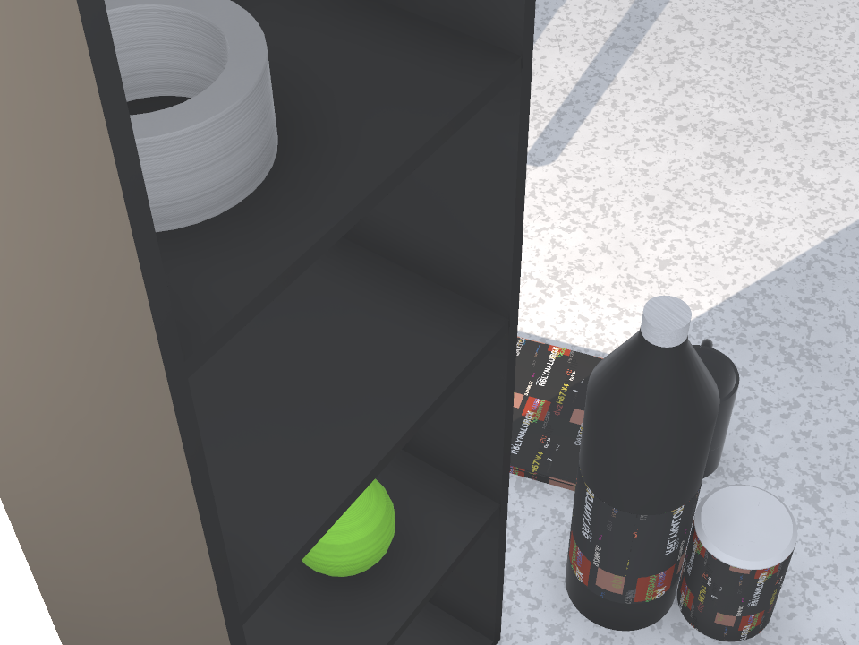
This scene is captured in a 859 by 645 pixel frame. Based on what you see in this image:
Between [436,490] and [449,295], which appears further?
[436,490]

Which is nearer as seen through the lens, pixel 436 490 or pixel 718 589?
pixel 436 490

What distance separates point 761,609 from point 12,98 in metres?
0.735

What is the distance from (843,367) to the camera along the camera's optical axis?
120.4 cm

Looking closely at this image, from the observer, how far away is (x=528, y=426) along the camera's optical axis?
3.769ft

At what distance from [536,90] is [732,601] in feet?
2.326

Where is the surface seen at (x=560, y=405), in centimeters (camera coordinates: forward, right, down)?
(116.5, 11.6, 7.3)

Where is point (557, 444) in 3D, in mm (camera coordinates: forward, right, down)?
(1135, 110, 105)

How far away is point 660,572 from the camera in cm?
96.9

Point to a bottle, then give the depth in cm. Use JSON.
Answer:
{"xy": [640, 471], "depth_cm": 87.5}

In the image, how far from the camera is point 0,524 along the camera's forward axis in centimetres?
109.6

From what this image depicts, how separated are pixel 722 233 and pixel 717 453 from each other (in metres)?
0.304

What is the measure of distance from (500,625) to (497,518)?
15.0 cm

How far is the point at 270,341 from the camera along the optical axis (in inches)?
28.98

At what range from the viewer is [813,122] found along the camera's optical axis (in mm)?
1447

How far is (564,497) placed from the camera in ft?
3.637

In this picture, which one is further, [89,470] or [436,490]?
[436,490]

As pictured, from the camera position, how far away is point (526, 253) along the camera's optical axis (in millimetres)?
1310
